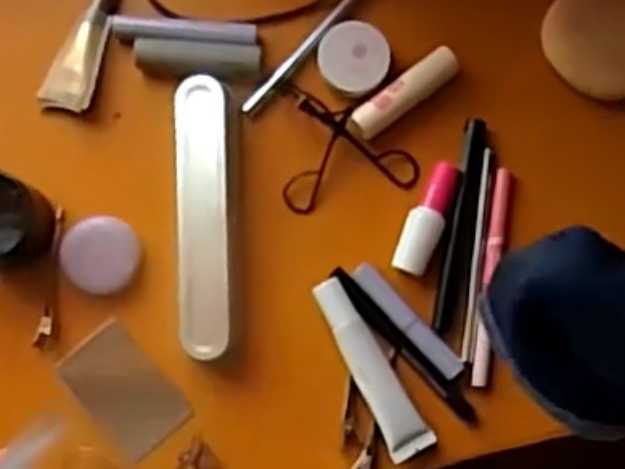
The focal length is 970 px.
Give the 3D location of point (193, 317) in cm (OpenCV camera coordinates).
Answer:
(-6.8, 4.8, 56.9)

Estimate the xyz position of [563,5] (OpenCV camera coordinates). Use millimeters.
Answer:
(152, -138, 592)

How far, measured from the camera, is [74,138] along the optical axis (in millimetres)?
619

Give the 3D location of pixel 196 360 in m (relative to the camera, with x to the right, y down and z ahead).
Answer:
(-0.069, 0.076, 0.589)

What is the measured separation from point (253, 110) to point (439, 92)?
0.115 meters

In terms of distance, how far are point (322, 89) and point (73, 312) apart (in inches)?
7.97

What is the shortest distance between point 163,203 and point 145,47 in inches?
3.68

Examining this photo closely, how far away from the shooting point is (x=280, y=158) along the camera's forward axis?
1.990ft

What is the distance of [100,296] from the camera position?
59.3 centimetres

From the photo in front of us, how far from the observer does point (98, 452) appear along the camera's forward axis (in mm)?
582

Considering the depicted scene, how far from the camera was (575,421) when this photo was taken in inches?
11.40

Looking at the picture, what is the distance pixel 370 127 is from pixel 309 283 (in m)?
0.102

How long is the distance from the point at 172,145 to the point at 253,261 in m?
0.086

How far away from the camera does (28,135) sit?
0.621 m

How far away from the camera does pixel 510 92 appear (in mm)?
603

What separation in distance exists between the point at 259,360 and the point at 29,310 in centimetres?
14.0

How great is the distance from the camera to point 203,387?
0.586 metres

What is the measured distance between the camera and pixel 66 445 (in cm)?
57.6
